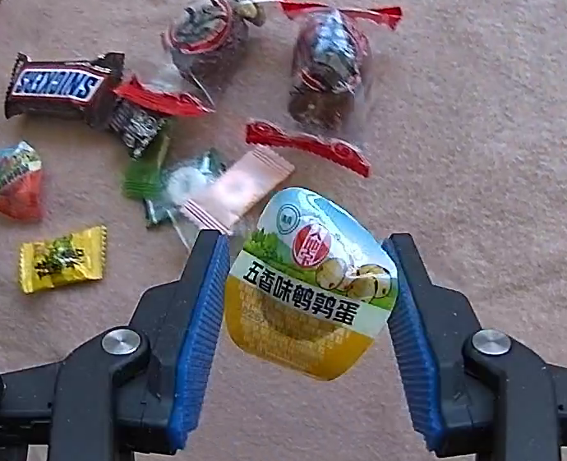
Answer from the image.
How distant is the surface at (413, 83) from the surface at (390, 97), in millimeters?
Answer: 12 millimeters
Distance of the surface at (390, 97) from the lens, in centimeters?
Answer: 21.3 centimeters
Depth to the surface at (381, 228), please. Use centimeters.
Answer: 20.5 centimeters
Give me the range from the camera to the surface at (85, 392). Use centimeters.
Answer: 7.1 centimeters
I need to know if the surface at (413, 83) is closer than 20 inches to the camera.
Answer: Yep
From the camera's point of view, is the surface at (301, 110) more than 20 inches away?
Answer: Nope
